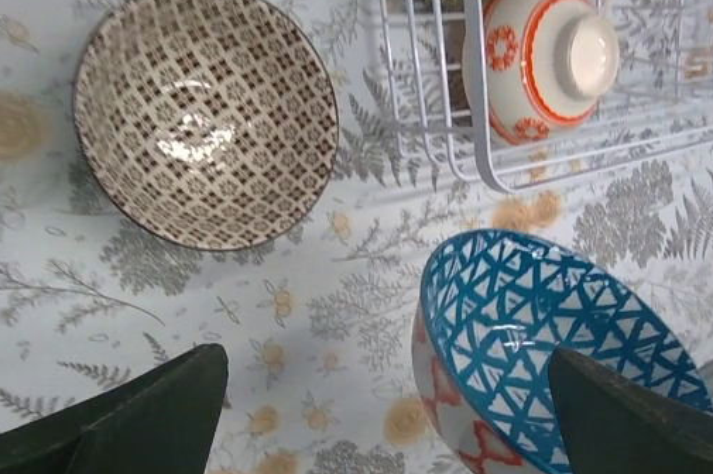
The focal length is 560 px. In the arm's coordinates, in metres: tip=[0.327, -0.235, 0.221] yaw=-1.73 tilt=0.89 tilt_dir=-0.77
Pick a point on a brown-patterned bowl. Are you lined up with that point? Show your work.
Brown-patterned bowl: at (206, 116)
Where the gripper would land if lowered straight down: (184, 268)
Offset right in the image ≈ 0.012 m
Offset up in the image ≈ 0.081 m
Image right, in the arm's axes = (cos(yaw), sin(yaw)) = (cos(-1.73), sin(-1.73)) = (-0.159, -0.987)
Image up, in the arm's axes = (-sin(yaw), cos(yaw)) = (0.987, -0.159)
Move = offset right · image right + offset up · image up = 0.012 · (-0.159, -0.987) + 0.081 · (0.987, -0.159) = (0.078, -0.025) m
Target = tip + move = (0.327, -0.235) + (0.078, -0.025) = (0.405, -0.260) m
Distance to move = √(0.078² + (-0.025)²) = 0.082 m
Lined up (within 0.02 m)? 0.082 ≥ 0.02, so no
